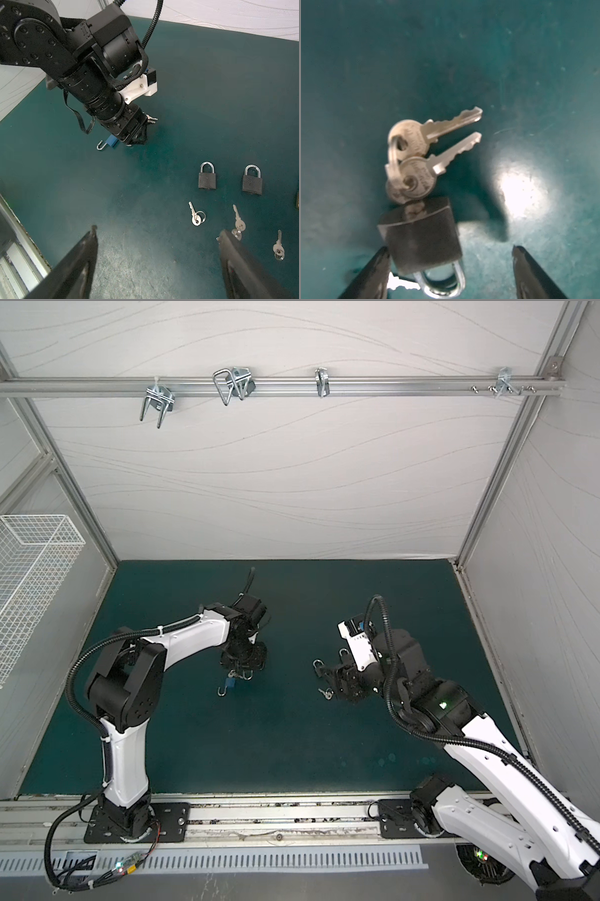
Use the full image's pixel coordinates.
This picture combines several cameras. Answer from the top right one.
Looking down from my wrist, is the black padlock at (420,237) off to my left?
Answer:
Yes
